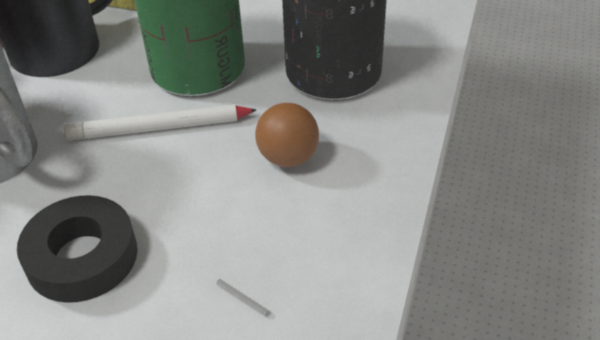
Question: From where the camera is, is point (x=269, y=270) the more distant one compared to the marker at (x=155, y=122)?
Answer: No

Question: Please compare point (x=529, y=294) and point (x=305, y=79) and say which is nearer to the camera.
Answer: point (x=305, y=79)

Question: Camera distance of the ball at (x=286, y=134), in centimetres? Just the number.
Answer: 47.1

Question: Has point (x=163, y=131) got more than 22 centimeters of space between it and the camera?
Answer: Yes

Question: What is the Euclidean distance between the ball at (x=286, y=134) and the marker at (x=155, y=122), in centimetres? Just the number.
Answer: 10.8

Question: I need the actual distance from point (x=305, y=79) to point (x=291, y=47), not the on-screen one. In centimetres, please. Just the number.
Answer: 2.5

